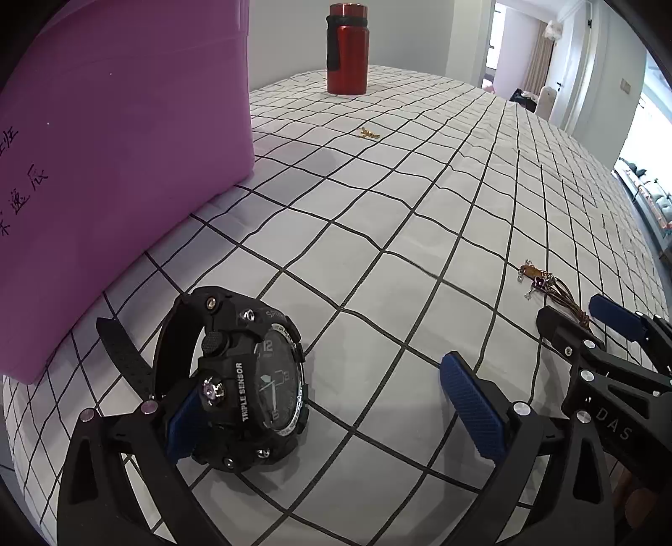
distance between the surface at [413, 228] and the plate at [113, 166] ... not in the image
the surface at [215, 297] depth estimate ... 2.9 inches
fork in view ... no
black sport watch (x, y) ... [248, 378]
